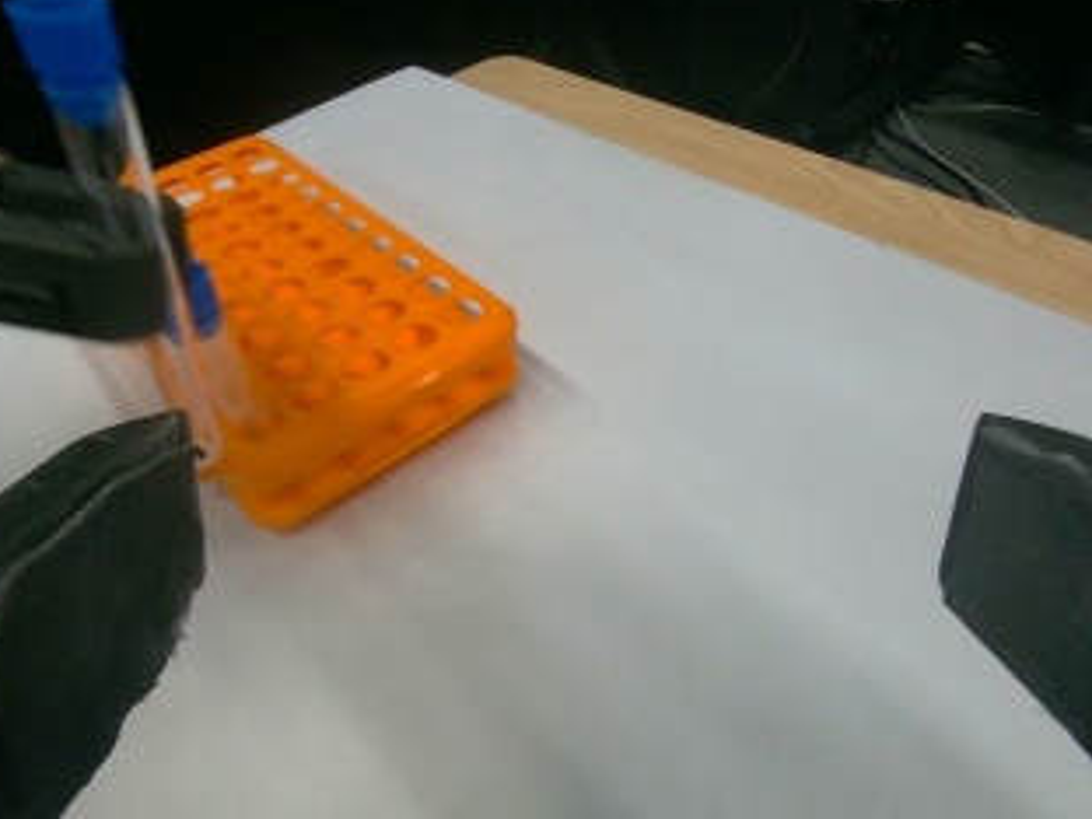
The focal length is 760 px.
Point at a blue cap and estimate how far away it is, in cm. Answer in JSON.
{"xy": [82, 54], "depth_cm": 13.2}
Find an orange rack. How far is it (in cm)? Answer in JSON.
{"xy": [372, 334], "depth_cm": 29.9}
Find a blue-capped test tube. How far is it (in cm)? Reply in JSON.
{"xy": [92, 110], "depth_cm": 13.9}
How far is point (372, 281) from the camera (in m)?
0.325
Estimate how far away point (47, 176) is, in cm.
17.0
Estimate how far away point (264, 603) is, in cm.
27.2
